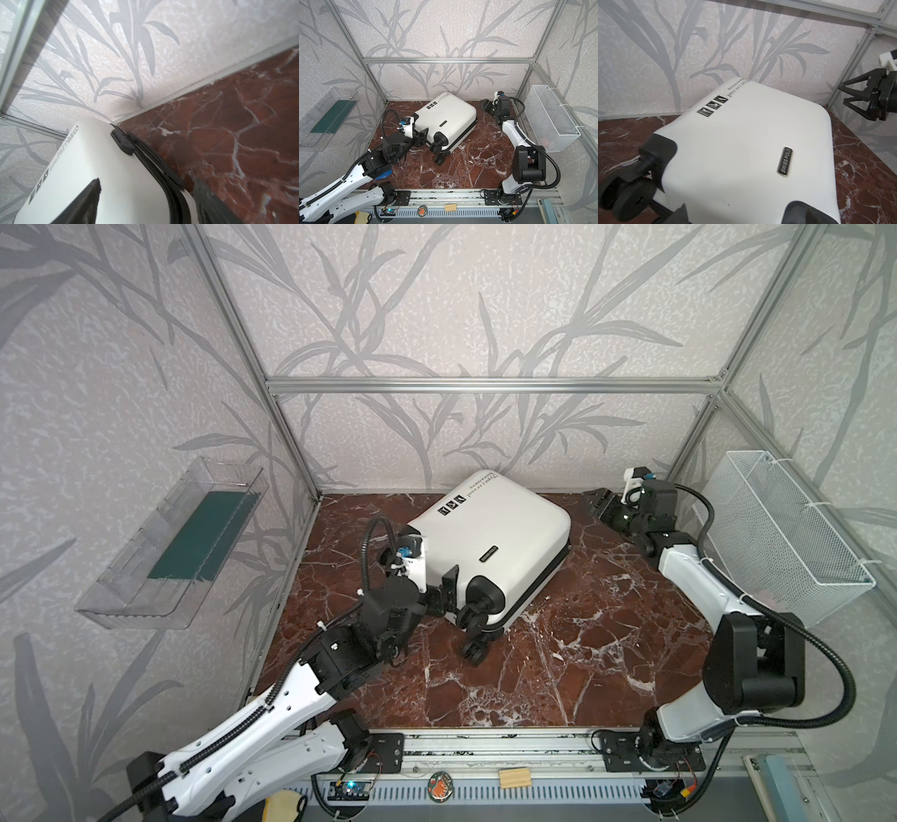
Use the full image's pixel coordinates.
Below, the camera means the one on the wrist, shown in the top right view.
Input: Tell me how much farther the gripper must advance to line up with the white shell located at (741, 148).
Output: 139 mm
